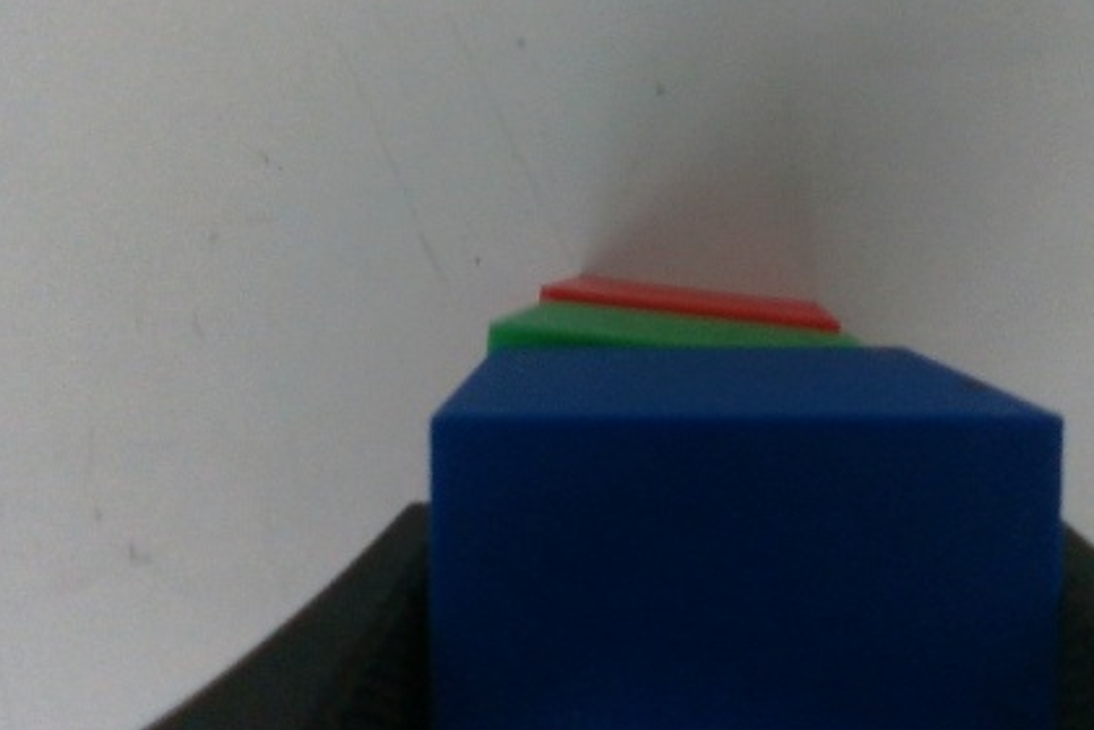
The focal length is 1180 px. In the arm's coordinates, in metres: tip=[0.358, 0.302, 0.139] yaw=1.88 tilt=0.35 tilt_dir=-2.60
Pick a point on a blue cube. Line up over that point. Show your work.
Blue cube: at (746, 559)
Where the gripper would land: (719, 608)
Offset right in the image: about 0.003 m
Offset up in the image: about 0.009 m
Image right, in the arm's axes = (cos(yaw), sin(yaw)) = (cos(1.88), sin(1.88)) = (-0.304, 0.953)
Image up, in the arm's axes = (-sin(yaw), cos(yaw)) = (-0.953, -0.304)
Move = offset right * image right + offset up * image up = 0.003 * (-0.304, 0.953) + 0.009 * (-0.953, -0.304) = (-0.009, 0.000) m
New position = tip + move = (0.358, 0.302) + (-0.009, 0.000) = (0.349, 0.302) m
Length of the move = sqrt((-0.009)^2 + 0.000^2) = 0.009 m
Lined up to begin with (within 0.02 m)? 0.009 < 0.02, so yes
